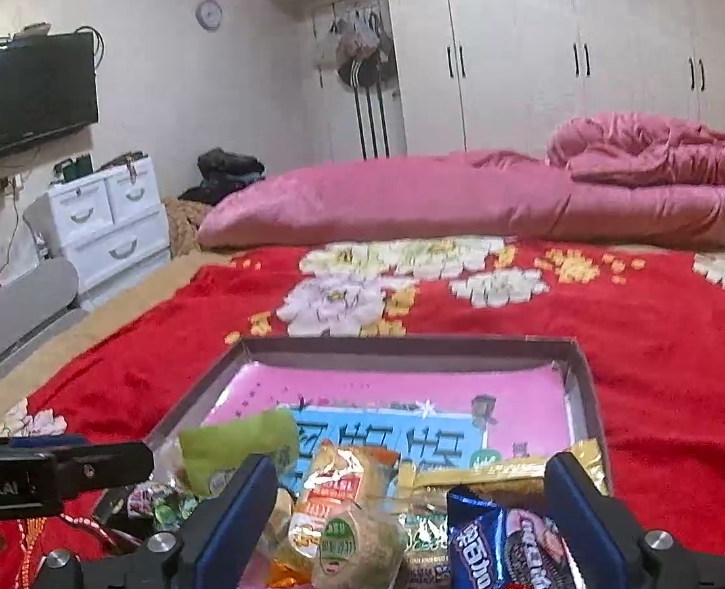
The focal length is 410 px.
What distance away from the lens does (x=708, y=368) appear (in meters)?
0.230

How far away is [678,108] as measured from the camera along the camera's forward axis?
1767 mm

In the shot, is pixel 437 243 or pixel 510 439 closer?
pixel 510 439

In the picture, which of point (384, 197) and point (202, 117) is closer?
point (384, 197)

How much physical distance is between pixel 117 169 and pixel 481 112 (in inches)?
82.50

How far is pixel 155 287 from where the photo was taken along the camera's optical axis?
2.446 feet

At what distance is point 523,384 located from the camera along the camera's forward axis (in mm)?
281

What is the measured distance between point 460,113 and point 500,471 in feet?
8.619

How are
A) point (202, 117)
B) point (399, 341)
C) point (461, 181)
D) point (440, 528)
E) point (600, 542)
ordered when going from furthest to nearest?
1. point (202, 117)
2. point (461, 181)
3. point (399, 341)
4. point (440, 528)
5. point (600, 542)

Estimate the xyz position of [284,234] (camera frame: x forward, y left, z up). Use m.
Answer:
(0.768, 0.152, 0.117)

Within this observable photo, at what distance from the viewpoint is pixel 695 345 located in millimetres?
259

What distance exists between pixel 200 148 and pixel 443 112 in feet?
5.081

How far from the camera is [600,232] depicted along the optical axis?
0.583 meters

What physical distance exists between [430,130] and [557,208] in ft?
7.109

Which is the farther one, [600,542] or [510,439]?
[510,439]

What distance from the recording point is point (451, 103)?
240.3 cm

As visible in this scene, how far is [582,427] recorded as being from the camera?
22.0 centimetres

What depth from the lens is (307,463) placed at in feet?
0.839

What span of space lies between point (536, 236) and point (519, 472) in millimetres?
519

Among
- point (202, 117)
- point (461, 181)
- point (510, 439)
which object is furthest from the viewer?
point (202, 117)

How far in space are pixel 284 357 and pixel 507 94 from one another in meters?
2.497

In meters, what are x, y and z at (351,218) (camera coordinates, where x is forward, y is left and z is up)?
(0.699, 0.022, 0.133)

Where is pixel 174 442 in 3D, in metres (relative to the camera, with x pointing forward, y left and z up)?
(0.278, 0.152, -0.110)
